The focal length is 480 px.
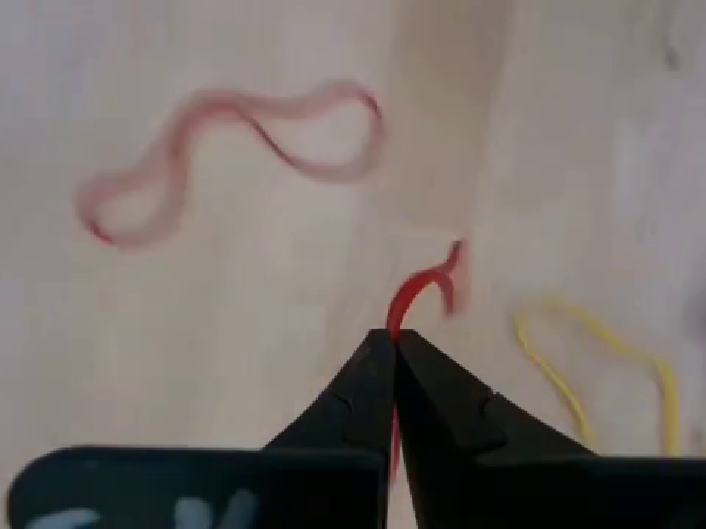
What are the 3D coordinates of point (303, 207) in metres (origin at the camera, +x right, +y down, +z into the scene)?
(-0.021, -0.023, 0.197)

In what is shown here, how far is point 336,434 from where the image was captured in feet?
0.20

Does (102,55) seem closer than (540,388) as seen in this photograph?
No

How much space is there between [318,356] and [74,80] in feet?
0.54

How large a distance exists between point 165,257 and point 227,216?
31mm

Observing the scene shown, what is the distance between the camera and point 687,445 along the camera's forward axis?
17.9cm

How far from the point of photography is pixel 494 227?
19.2cm

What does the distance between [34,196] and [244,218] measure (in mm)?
96

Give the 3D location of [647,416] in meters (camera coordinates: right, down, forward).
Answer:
(0.111, 0.057, 0.181)

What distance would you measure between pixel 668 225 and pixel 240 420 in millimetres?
185

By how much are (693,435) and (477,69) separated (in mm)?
164

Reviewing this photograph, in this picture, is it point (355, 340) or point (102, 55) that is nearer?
point (355, 340)

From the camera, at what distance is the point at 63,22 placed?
213 mm

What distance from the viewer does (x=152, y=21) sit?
210 mm

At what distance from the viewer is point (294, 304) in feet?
0.63

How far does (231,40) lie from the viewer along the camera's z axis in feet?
0.68

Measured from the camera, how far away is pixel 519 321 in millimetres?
187

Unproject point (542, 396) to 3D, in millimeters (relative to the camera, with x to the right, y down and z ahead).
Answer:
(72, 50, 184)

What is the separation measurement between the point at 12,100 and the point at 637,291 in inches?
10.99

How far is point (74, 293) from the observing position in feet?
0.65
